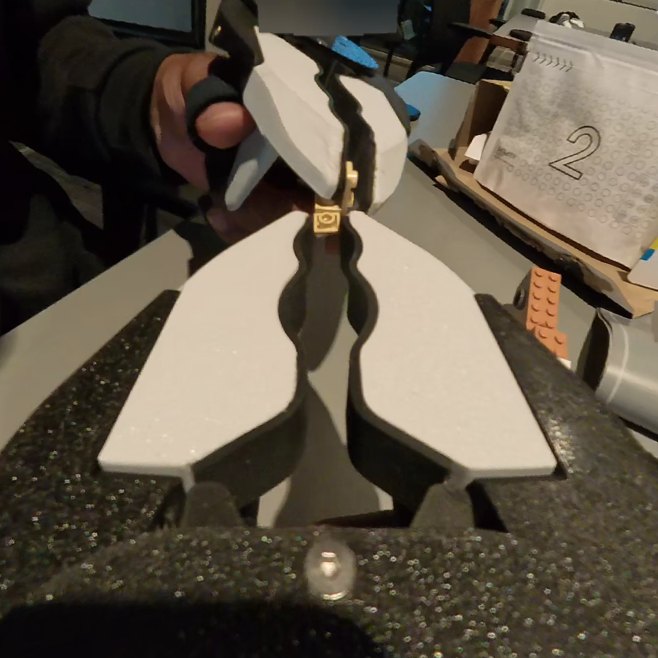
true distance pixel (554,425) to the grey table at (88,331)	0.214 metres
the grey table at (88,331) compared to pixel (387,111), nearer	pixel (387,111)
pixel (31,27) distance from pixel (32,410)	0.276 metres
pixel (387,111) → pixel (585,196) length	0.240 metres
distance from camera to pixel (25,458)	0.068 metres
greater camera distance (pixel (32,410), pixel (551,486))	pixel (32,410)
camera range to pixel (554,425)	0.073 metres
